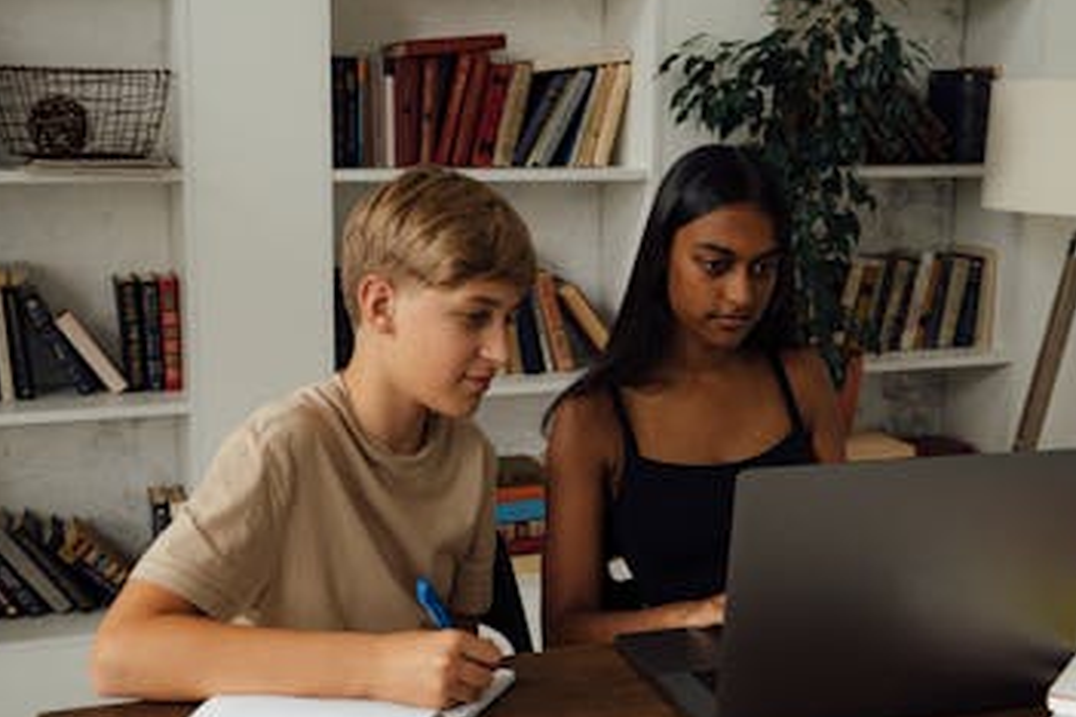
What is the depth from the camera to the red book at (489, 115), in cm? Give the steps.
Edge pixels: (503, 62), (478, 167)
Physical size parallel to the image plane ≈ 24.4 cm
Apparent size = √((503 − 478)² + (167 − 62)²) = 108 px
Focal length ≈ 1430 px
Distance = focal length × physical size ÷ apparent size = 1430 × 24.4 ÷ 108 = 323.1 cm
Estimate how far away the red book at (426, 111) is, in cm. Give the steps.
Edge pixels: (431, 58), (425, 166)
Physical size parallel to the image plane ≈ 23.7 cm
Apparent size = √((431 − 425)² + (166 − 58)²) = 108 px
Distance = focal length × physical size ÷ apparent size = 1430 × 23.7 ÷ 108 = 313.8 cm
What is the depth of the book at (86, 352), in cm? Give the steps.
Edge pixels: (58, 312), (122, 392)
Physical size parallel to the image plane ≈ 21.3 cm
Apparent size = √((122 − 58)² + (392 − 312)²) = 102 px
Distance = focal length × physical size ÷ apparent size = 1430 × 21.3 ÷ 102 = 298.6 cm
